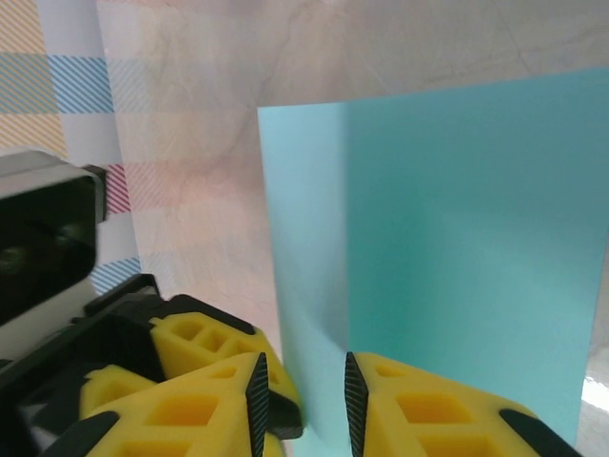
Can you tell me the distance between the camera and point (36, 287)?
0.393 ft

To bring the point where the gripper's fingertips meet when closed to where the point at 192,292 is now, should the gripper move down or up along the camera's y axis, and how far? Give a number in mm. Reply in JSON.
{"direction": "down", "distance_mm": 34}

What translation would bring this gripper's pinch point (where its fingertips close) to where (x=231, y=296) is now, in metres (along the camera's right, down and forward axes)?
(-0.059, 0.021, 0.220)

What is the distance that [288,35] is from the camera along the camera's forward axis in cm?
18.1

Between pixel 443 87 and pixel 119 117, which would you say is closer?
pixel 443 87

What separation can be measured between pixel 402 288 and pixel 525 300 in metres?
0.05

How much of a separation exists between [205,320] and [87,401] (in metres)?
0.05

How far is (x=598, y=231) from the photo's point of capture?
0.302ft

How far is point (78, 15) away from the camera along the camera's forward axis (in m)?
0.59

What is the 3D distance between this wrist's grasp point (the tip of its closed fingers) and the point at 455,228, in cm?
7.0

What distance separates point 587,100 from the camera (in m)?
0.09

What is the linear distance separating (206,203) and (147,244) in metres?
0.29

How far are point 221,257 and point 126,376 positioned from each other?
0.20 meters

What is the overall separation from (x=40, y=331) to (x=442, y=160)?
156mm

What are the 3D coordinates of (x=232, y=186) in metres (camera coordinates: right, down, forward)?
(-0.048, -0.031, 0.268)

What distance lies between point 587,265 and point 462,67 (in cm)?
6.6

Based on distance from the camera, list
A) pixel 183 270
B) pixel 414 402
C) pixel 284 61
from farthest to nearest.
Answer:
pixel 183 270
pixel 284 61
pixel 414 402

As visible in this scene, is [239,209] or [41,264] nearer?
[41,264]

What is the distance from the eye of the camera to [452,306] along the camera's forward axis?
132mm

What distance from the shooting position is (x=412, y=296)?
0.15 m

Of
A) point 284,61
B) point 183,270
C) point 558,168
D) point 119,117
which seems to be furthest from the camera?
point 119,117

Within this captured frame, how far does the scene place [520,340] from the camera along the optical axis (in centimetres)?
11.4

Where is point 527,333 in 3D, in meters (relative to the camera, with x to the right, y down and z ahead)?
(0.069, 0.031, 0.112)

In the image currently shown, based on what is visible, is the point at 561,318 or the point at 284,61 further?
the point at 284,61

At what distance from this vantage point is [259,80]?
0.693 feet

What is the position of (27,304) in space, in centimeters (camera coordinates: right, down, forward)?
(-8.9, 2.4, 12.1)

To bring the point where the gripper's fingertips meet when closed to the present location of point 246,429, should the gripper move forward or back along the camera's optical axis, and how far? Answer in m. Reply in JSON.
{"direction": "back", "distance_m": 0.025}
